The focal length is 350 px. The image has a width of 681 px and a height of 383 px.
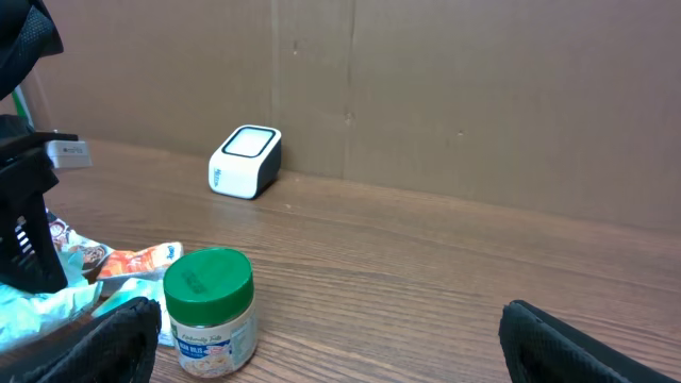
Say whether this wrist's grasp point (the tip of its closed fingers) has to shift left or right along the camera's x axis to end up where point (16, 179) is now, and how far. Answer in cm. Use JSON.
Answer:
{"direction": "left", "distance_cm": 21.4}

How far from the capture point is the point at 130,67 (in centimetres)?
71.8

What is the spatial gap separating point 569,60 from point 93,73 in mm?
920

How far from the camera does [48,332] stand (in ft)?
0.808

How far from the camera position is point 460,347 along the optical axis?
31.4 cm

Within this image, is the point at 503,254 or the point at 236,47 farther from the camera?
the point at 236,47

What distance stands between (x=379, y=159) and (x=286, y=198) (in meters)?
0.180

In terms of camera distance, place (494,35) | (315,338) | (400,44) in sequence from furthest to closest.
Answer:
(400,44) > (494,35) > (315,338)

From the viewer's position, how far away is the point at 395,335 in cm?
32.3

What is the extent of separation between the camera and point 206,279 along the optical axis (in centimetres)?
25.7

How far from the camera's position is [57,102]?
838mm

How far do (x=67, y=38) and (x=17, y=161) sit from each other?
711 mm

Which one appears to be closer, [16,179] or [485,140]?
[16,179]

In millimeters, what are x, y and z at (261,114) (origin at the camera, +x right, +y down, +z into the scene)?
(-145, -143, 655)

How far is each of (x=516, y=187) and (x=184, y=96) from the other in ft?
2.125

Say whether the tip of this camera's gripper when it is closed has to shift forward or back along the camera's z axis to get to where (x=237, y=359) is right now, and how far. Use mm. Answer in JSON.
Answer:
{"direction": "forward", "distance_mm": 174}

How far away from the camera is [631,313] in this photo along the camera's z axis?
14.42 inches

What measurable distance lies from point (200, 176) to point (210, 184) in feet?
0.266

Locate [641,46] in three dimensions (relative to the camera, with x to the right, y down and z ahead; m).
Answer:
(0.401, -0.190, 0.452)

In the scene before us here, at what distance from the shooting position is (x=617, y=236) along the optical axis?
511 mm

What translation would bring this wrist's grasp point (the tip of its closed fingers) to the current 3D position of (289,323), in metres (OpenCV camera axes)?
(-0.045, 0.093, 0.235)

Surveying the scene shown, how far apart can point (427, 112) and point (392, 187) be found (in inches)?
5.79

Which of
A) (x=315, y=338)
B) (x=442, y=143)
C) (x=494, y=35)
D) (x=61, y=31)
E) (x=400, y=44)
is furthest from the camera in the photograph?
(x=61, y=31)

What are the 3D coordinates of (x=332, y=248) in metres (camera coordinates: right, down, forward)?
(-0.006, 0.075, 0.446)

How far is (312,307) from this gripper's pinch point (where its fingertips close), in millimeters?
270

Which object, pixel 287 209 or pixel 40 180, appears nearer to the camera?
pixel 40 180

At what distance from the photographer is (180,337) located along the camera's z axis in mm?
250
